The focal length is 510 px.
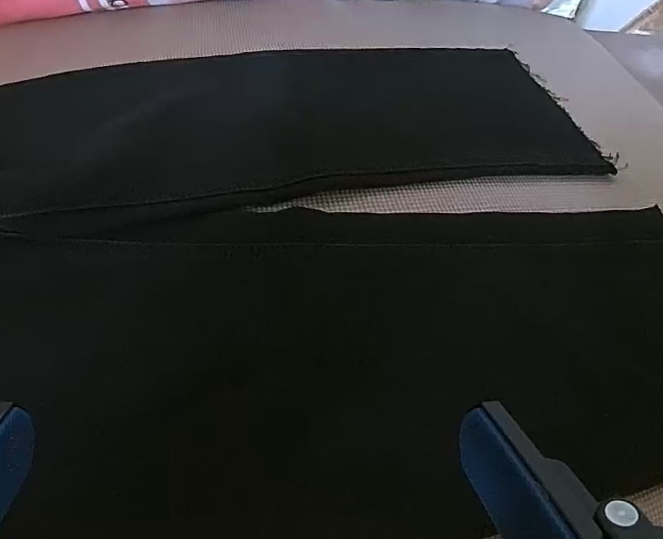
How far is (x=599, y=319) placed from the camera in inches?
10.66

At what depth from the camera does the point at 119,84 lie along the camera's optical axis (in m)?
0.368

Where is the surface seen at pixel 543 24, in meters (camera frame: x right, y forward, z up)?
(0.276, 0.548, 0.297)

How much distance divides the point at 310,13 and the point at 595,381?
1.432 ft

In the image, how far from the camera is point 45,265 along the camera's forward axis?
9.93 inches

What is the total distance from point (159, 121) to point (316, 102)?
0.116 meters

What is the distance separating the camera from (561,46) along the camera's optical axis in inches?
20.20

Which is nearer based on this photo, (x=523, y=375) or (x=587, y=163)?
(x=523, y=375)

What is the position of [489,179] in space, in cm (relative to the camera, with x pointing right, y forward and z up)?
(11.2, 34.2, 6.1)

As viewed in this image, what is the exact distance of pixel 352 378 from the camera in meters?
0.234

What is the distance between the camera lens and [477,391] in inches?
9.28

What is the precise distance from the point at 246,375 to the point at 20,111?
29.3 centimetres

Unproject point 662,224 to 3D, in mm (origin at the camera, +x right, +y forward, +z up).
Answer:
(253, 326, 31)

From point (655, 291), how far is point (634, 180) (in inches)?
4.85

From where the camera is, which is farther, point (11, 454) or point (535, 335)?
point (535, 335)

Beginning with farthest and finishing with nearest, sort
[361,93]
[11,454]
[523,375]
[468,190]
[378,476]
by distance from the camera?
1. [361,93]
2. [468,190]
3. [523,375]
4. [378,476]
5. [11,454]

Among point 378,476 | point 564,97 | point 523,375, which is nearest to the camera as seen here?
point 378,476

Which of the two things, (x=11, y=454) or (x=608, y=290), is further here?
(x=608, y=290)

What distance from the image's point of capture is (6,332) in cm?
22.4

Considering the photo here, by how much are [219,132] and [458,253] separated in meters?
0.175

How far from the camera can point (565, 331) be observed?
0.862ft

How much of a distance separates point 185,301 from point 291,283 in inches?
2.16

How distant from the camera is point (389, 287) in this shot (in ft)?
0.886
